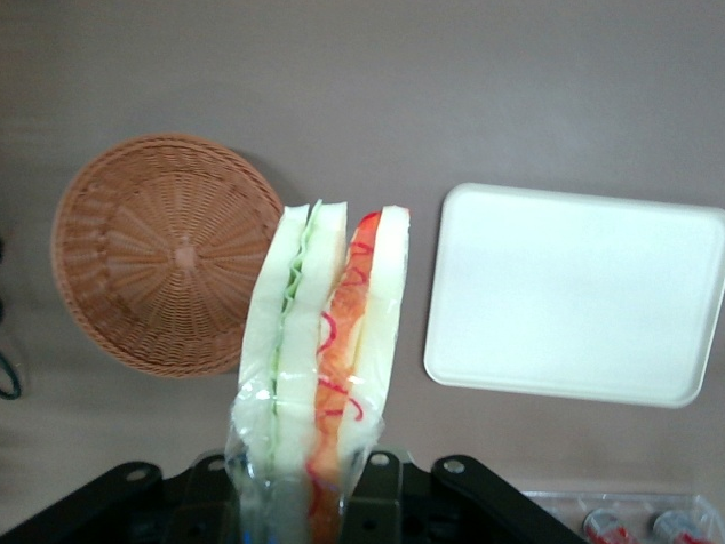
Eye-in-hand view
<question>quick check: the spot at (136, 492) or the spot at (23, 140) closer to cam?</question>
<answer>The spot at (136, 492)</answer>
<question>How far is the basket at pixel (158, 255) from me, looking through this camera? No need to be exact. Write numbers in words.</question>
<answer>Fifty-eight centimetres</answer>
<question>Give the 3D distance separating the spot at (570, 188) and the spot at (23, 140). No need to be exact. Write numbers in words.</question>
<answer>Seventy centimetres</answer>
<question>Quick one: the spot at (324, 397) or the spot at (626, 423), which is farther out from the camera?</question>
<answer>The spot at (626, 423)</answer>
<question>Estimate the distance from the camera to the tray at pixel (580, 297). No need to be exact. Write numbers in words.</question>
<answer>Fifty-eight centimetres</answer>
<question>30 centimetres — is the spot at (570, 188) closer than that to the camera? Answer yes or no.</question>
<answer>No</answer>
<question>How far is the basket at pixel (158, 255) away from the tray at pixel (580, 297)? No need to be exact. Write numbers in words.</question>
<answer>Fifty-six centimetres</answer>
